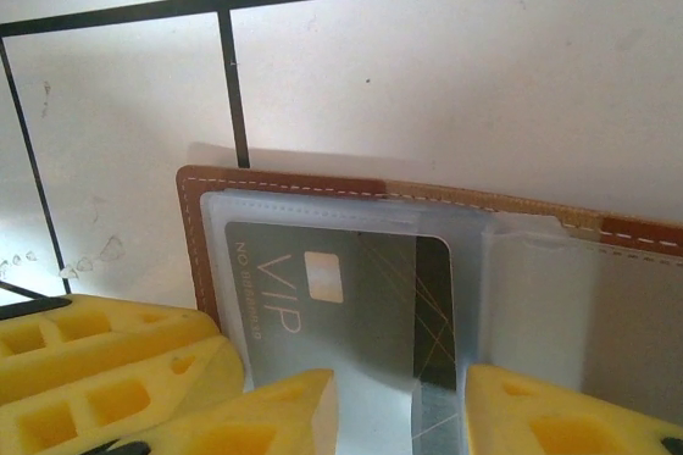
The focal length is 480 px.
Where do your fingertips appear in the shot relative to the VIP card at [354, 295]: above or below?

In the shot, the fingertips are below the VIP card at [354, 295].

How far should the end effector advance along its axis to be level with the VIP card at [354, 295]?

The VIP card at [354, 295]: 1.4cm.

